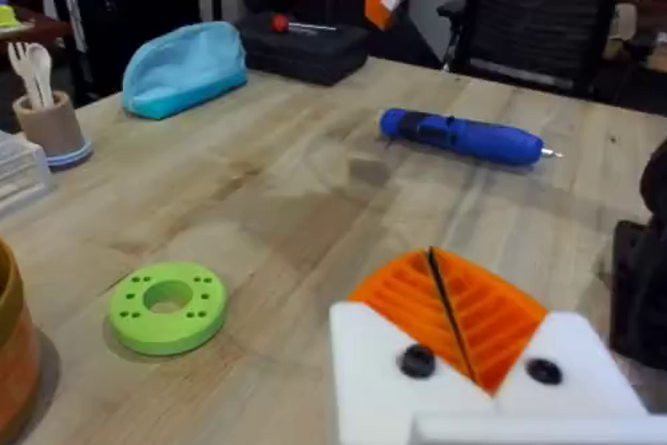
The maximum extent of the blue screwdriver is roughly 0.25 metres.
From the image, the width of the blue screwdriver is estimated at 0.04 metres.
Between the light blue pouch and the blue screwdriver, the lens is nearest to the blue screwdriver.
